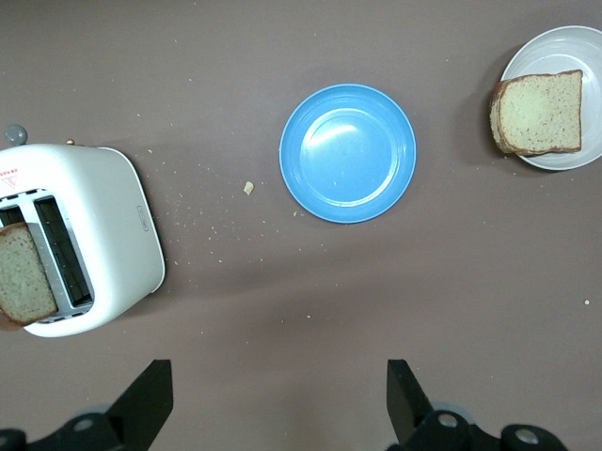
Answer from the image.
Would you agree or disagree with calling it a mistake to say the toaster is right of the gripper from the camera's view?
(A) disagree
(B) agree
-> (B)
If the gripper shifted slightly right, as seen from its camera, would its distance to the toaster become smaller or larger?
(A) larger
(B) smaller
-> (A)
